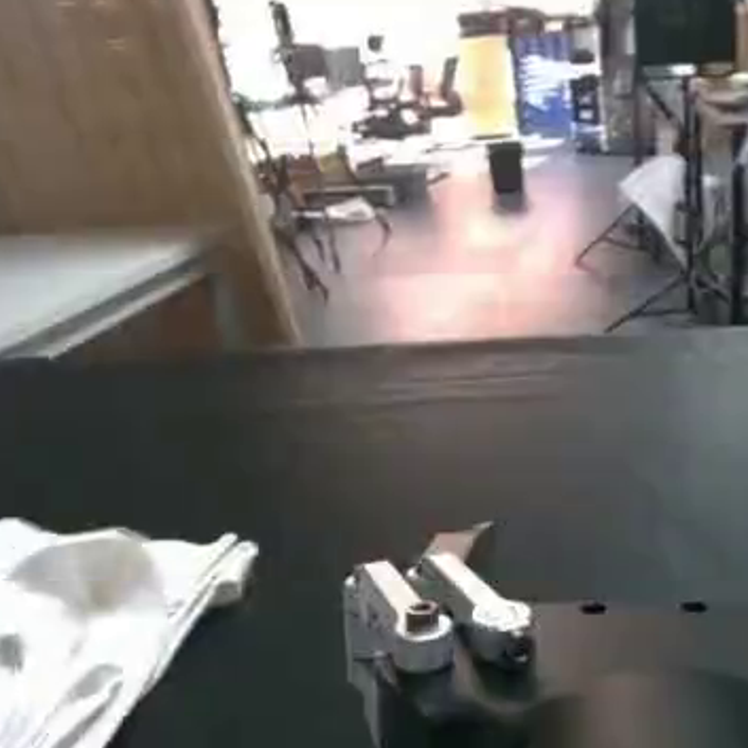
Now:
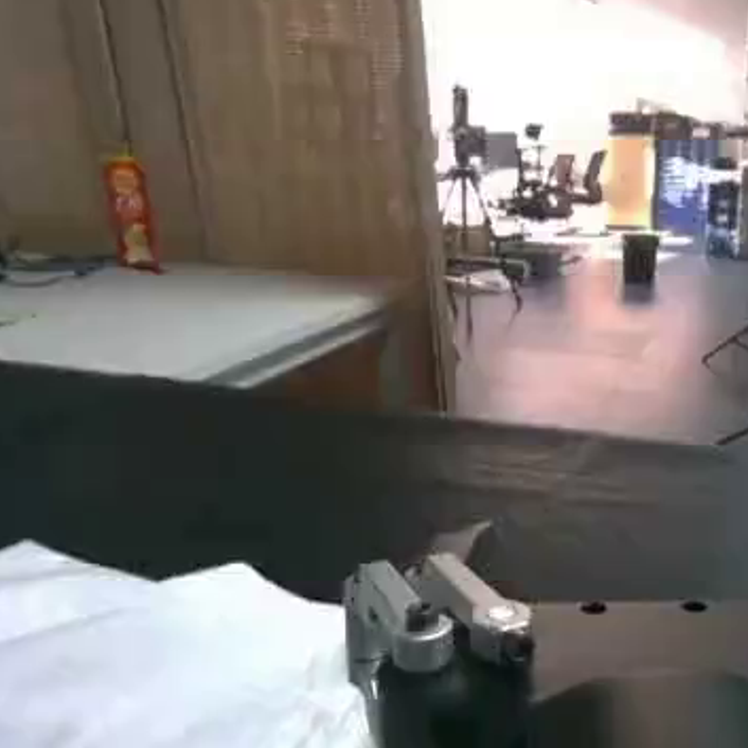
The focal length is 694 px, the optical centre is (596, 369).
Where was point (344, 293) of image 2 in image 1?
[158, 244]
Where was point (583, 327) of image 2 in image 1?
[457, 245]
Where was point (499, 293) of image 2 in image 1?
[364, 222]
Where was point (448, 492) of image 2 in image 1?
[236, 417]
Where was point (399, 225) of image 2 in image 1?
[205, 165]
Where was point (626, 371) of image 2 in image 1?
[501, 283]
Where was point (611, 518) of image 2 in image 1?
[386, 413]
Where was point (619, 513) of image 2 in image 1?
[395, 408]
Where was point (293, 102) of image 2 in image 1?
[52, 42]
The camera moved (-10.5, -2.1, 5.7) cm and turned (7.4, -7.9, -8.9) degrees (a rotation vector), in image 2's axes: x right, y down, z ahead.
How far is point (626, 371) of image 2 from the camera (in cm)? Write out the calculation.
In image 1: (501, 283)
Lens distortion: small
Without the rotation = (501, 283) rotated by (-7.4, 7.9, 8.9) degrees = (605, 367)
Parallax in x = 605 − 626 = -21 px
Pixels from centre = 605 − 596 = 9 px
Depth = (focal length × move right − pixels from centre × move ahead) / parallax = (694 × (-10.5) − 9 × 5.7) / (-21) = (-7287 − 51.3) / (-21) = -7338.3 / (-21) = 349.4 cm
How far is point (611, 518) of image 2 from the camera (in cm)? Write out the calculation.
In image 1: (386, 413)
Lens distortion: small
Without the rotation = (386, 413) rotated by (-7.4, 7.9, 8.9) degrees = (474, 476)
Parallax in x = 474 − 611 = -137 px
Pixels from centre = 474 − 596 = -122 px
Depth = (focal length × move right − pixels from centre × move ahead) / parallax = (694 × (-10.5) − (-122) × 5.7) / (-137) = (-7287 − (-695.4)) / (-137) = -6591.6 / (-137) = 48.1 cm
